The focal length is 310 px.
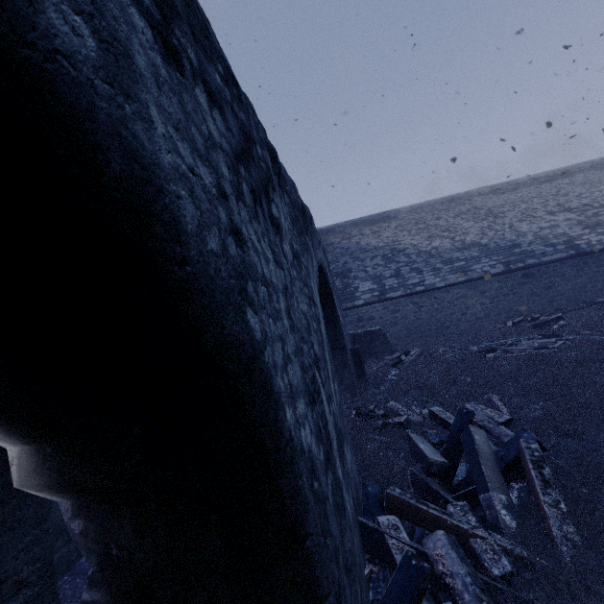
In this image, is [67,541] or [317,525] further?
[67,541]

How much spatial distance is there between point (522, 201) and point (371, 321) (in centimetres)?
1336

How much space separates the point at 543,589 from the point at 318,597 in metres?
2.15

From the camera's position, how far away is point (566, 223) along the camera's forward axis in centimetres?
1662

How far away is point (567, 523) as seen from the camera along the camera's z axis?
2560mm

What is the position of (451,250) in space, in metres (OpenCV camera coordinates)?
(8.28, -2.87, 17.07)

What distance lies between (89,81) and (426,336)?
1626cm

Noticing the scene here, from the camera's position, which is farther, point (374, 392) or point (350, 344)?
point (350, 344)

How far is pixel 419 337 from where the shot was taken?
15288mm

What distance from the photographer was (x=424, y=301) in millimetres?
15363

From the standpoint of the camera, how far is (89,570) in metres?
3.97

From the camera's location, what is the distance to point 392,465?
394 cm

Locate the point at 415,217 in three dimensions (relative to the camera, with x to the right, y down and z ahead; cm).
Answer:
(763, -570, 2079)

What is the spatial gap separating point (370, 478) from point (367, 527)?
1328 millimetres

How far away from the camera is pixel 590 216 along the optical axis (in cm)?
1664

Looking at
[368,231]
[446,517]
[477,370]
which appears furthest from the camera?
[368,231]

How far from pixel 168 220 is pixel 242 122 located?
150 centimetres

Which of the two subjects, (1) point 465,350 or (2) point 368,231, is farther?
(2) point 368,231

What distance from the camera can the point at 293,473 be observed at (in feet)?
3.48

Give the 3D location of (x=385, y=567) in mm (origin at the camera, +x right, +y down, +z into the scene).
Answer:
(693, 2207, 2559)

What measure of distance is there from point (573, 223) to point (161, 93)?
21.9 m

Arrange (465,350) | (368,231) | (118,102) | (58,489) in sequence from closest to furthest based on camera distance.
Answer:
(118,102) → (58,489) → (465,350) → (368,231)

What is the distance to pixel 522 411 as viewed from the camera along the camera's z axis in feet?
17.4
